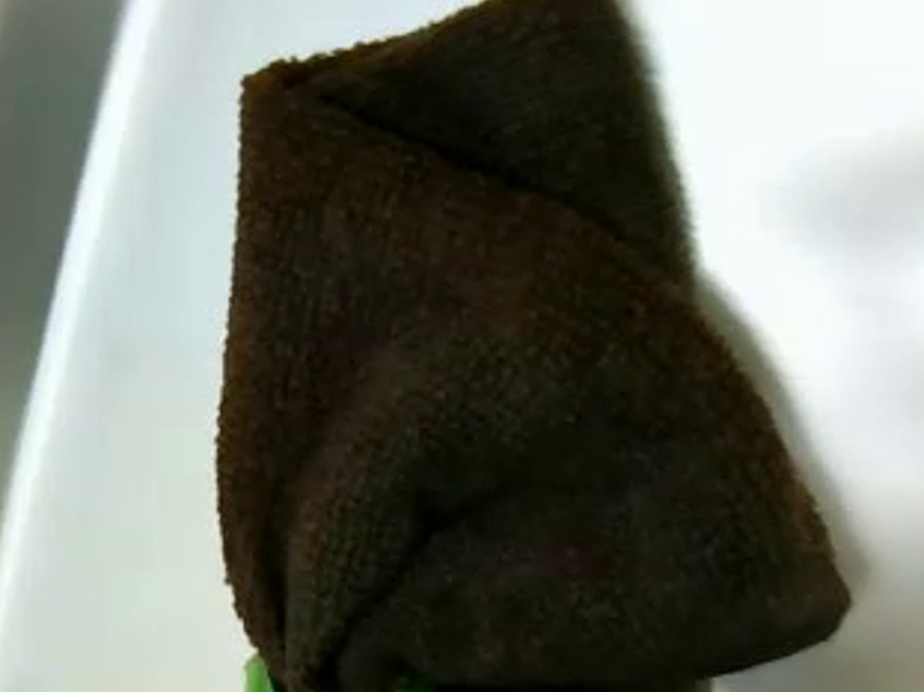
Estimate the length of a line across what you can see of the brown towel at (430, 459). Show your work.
Real size ≈ 6.4 cm
Edges: (224, 539), (723, 347)
Size in pixels = √((723 − 224)² + (539 − 347)²) = 535 px
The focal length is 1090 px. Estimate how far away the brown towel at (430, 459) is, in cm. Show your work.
Distance from the camera = focal length × real size ÷ size in pixels = 1090 × 6.4 ÷ 535 = 13.0 cm
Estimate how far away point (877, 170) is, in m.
0.129
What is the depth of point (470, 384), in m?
0.121
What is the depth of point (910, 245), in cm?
12.8
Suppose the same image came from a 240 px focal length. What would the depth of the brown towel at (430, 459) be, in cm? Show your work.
Distance from the camera = focal length × real size ÷ size in pixels = 240 × 6.4 ÷ 535 = 2.9 cm
